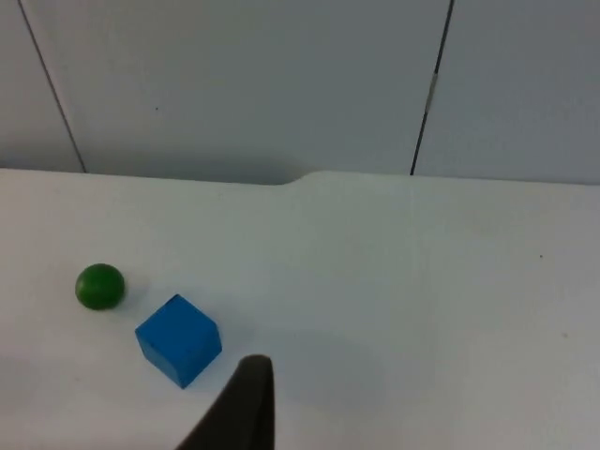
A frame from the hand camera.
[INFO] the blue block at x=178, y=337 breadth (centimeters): 6.4
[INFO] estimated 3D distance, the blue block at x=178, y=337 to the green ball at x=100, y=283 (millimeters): 107
